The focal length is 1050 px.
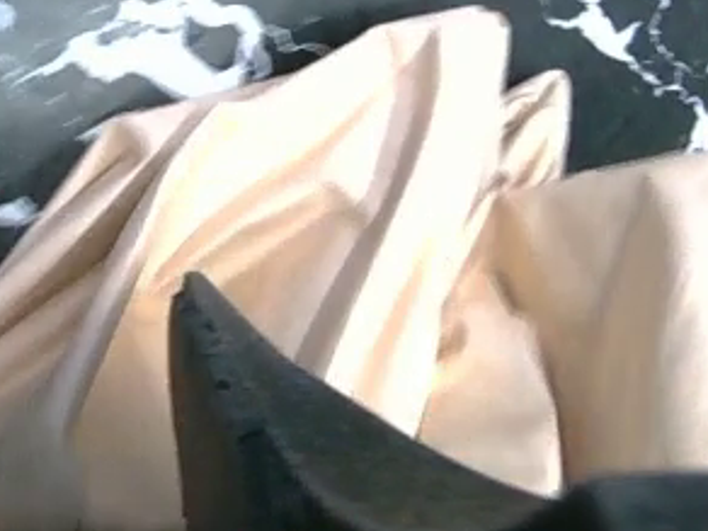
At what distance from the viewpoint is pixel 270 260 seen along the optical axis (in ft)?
0.58

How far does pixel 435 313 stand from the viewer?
7.08 inches

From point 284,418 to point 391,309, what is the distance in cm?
8.8

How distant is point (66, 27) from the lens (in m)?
0.17

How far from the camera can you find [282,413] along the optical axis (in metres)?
0.09

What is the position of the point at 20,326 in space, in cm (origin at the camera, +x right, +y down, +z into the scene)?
(-5.3, 1.0, 16.5)

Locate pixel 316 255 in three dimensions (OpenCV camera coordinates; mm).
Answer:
(-7, -2, 178)

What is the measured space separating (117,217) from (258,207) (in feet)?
0.08

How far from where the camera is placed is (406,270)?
0.588 feet

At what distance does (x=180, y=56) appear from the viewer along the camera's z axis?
0.593 feet

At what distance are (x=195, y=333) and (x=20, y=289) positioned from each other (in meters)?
0.06

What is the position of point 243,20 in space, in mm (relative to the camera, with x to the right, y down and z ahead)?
(-19, -44, 186)

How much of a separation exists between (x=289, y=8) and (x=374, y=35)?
0.054 feet

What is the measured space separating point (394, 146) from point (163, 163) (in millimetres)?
42

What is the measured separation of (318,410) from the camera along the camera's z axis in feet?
0.30

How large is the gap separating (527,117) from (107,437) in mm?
104

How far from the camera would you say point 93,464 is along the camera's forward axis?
6.21 inches

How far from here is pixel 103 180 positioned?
172 millimetres
